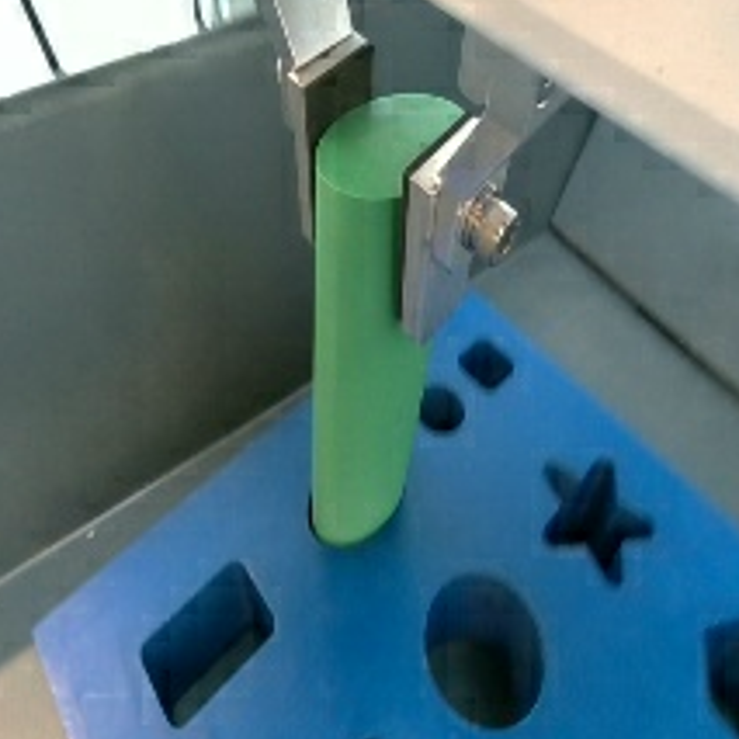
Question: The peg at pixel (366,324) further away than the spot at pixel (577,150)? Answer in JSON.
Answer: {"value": false}

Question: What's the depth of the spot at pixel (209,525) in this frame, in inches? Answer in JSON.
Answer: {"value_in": 9}

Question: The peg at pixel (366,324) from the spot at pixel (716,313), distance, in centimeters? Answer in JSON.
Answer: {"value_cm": 29}

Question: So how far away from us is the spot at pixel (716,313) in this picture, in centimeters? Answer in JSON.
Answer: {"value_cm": 33}

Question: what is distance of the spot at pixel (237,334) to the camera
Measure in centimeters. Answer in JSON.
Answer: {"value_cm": 29}

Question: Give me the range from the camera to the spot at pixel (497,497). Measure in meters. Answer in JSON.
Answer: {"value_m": 0.23}

